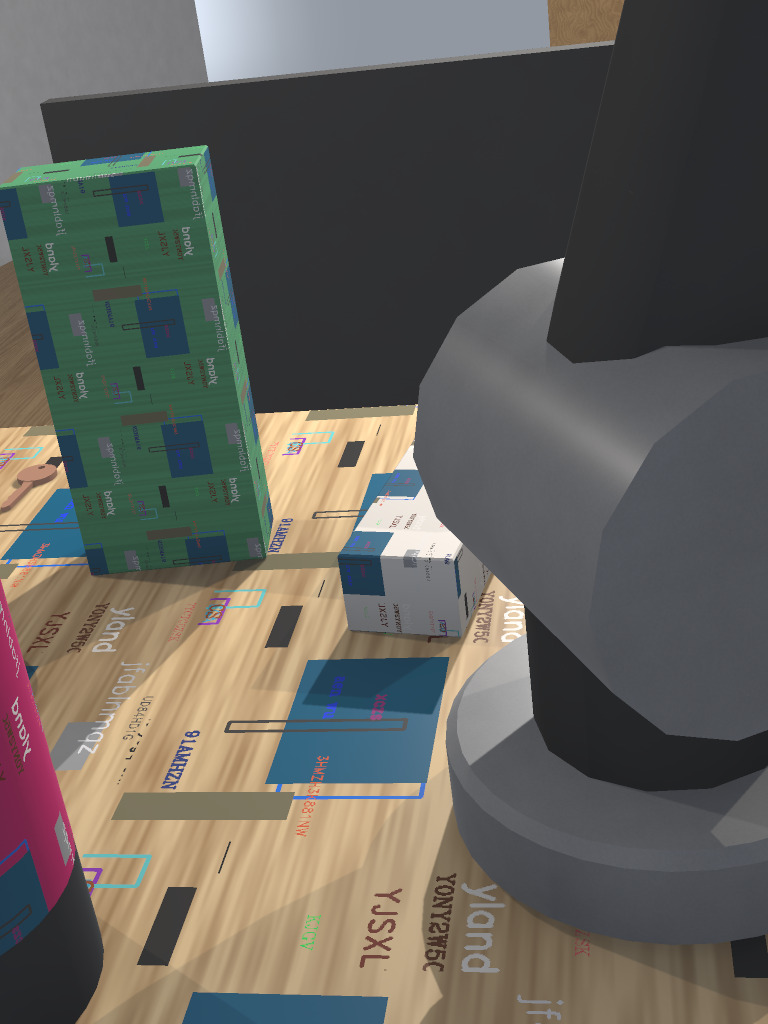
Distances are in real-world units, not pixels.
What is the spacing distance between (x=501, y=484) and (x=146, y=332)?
260mm

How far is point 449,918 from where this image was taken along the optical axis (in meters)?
0.406

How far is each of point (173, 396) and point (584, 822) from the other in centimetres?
29.2

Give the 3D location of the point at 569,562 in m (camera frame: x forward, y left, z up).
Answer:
(0.336, -0.046, -0.013)

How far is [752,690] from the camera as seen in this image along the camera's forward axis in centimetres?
35.8

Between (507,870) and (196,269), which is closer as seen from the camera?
(507,870)

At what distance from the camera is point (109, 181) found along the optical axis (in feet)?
1.807

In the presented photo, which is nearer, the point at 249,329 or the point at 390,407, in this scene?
the point at 390,407

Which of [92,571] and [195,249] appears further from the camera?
[92,571]

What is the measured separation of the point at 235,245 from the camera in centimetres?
100.7

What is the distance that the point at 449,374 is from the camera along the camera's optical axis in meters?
0.406

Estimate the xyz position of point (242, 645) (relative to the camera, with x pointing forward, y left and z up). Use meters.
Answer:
(0.562, 0.059, -0.056)

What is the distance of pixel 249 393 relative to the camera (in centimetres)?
62.9

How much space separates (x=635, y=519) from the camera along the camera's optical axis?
1.056 ft

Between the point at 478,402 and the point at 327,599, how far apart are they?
0.721 feet

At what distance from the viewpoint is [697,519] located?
329 millimetres

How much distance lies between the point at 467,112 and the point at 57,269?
455 mm
